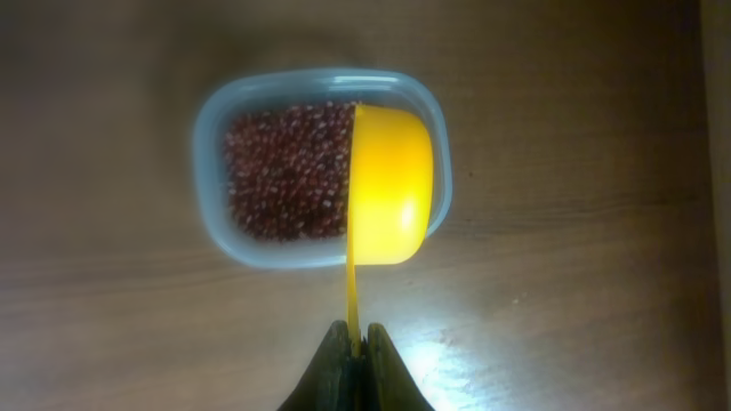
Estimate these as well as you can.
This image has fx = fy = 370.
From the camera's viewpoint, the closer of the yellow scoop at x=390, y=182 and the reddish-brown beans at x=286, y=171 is the yellow scoop.
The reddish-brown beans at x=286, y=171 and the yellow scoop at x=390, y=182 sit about 15 cm from each other.
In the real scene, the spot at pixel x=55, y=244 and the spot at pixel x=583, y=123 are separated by 47 cm, point to point.
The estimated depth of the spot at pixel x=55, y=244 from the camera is 26 cm.
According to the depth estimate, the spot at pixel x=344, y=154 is 26 cm from the camera.
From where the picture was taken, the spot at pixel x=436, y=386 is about 33 cm away.
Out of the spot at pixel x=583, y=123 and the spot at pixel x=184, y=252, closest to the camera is the spot at pixel x=184, y=252.
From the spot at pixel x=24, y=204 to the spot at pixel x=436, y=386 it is 35 cm.
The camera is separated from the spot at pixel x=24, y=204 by 25 cm.
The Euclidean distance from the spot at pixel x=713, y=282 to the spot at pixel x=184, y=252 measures 56 cm.
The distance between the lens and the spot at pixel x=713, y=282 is 42 cm.
